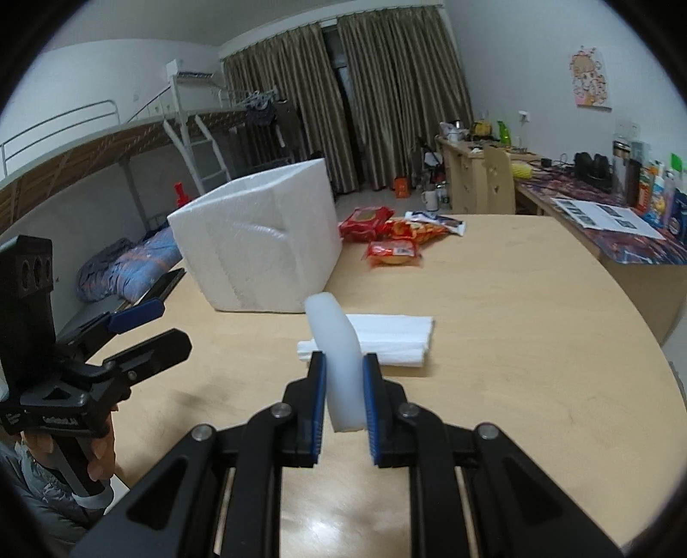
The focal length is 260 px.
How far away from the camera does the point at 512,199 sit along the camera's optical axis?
68.0 cm

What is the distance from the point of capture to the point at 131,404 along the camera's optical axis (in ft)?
0.76

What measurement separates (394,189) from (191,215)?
347.1 centimetres

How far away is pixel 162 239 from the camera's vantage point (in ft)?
4.39

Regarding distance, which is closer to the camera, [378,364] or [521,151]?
[378,364]

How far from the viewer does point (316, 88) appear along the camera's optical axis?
2772 millimetres

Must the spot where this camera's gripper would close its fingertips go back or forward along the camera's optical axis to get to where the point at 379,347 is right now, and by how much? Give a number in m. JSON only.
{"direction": "forward", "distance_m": 0.105}

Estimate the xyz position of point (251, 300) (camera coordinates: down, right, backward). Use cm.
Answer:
(1.1, -12.1, -33.0)

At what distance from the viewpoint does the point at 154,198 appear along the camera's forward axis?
2123mm

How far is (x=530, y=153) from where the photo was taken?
125.3 cm

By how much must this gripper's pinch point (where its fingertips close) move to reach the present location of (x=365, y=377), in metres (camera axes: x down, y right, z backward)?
(0.000, 0.008, 0.020)

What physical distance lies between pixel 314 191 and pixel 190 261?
0.19m

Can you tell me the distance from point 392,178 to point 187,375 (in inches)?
139.98

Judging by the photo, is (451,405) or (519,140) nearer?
(451,405)

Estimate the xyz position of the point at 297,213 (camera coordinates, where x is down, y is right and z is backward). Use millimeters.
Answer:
(-87, -51, -280)

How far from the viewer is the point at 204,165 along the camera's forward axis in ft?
9.05

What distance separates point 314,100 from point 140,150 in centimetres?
233.2

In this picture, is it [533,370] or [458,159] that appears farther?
[458,159]

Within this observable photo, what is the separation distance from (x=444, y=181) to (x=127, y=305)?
297.4cm

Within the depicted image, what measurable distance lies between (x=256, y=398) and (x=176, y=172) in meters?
3.18

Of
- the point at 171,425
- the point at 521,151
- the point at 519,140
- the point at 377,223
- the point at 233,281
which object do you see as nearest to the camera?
the point at 171,425

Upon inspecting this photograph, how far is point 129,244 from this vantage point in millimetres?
1620

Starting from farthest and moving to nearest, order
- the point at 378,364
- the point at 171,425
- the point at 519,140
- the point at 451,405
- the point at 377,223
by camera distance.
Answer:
1. the point at 519,140
2. the point at 377,223
3. the point at 171,425
4. the point at 451,405
5. the point at 378,364

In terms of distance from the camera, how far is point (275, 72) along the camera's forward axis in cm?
264.9

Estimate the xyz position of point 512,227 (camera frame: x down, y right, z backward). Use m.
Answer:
(-0.122, 0.319, -0.413)

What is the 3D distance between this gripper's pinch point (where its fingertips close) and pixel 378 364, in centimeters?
2.5

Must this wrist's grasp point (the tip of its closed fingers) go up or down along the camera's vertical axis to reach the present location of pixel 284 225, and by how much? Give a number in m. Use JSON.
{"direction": "up", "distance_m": 0.105}
